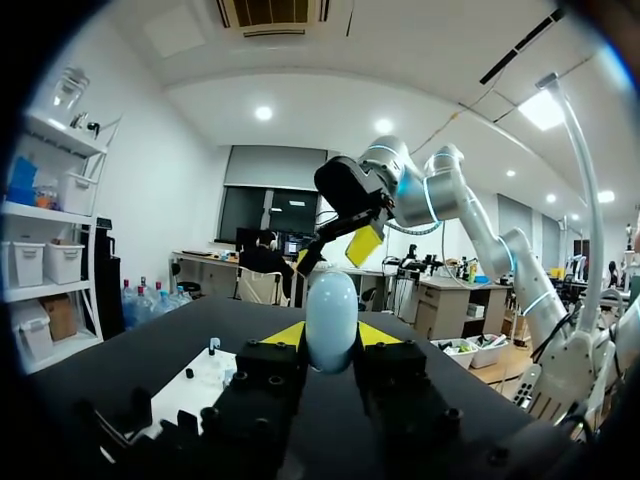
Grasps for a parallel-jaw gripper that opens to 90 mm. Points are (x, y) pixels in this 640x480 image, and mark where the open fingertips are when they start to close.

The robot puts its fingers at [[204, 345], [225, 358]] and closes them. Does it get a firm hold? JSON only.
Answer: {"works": true}

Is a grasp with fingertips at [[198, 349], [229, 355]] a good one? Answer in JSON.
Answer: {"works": true}

